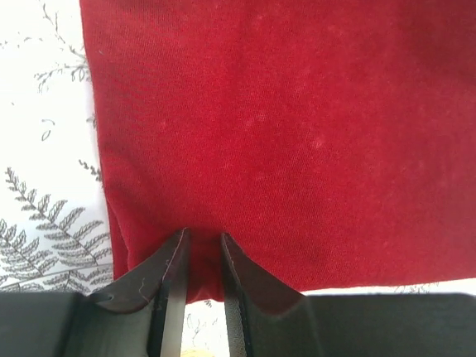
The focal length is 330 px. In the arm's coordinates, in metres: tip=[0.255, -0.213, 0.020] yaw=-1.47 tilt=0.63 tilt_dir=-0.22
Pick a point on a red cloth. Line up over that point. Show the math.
Red cloth: at (304, 127)
Going straight down, the gripper lands at: (201, 239)
Gap right in the image ~ 0.044 m
Gap up in the image ~ 0.050 m
Image right, in the arm's axes = (cos(yaw), sin(yaw)) = (cos(-1.47), sin(-1.47)) = (0.101, -0.995)
Image up, in the arm's axes = (-sin(yaw), cos(yaw)) = (0.995, 0.101)
Move = gap right * image right + gap up * image up = 0.044 * (0.101, -0.995) + 0.050 * (0.995, 0.101) = (0.054, -0.039) m
Goal = tip + move = (0.255, -0.213) + (0.054, -0.039) = (0.309, -0.252) m
Length of the move = sqrt(0.054**2 + (-0.039)**2) = 0.067 m
Lined up before the move (within 0.02 m)? 0.067 >= 0.02, so no
